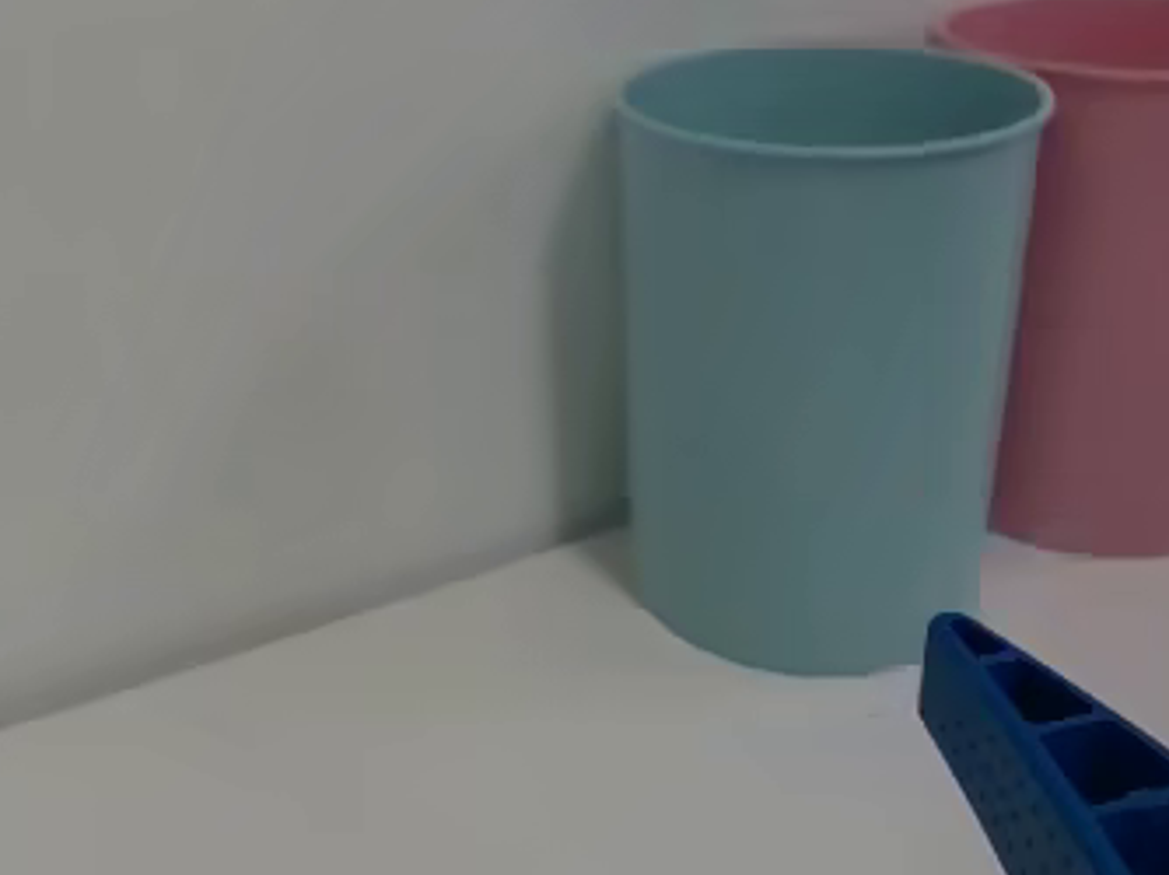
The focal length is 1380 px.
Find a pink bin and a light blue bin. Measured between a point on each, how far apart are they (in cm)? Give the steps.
Pink bin: pixel (1135, 386), depth ≈ 57.5 cm
Light blue bin: pixel (820, 309), depth ≈ 48.9 cm
Gap in the image plane ≈ 16.2 cm
Depth gap = 57.5 - 48.9 = 8.6 cm
Total distance = √(gap in the image plane² + depth gap²) = √(16.2² + 8.6²) = 18.3 cm
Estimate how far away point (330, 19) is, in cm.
52.4
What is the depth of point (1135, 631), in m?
0.570
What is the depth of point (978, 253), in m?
0.489
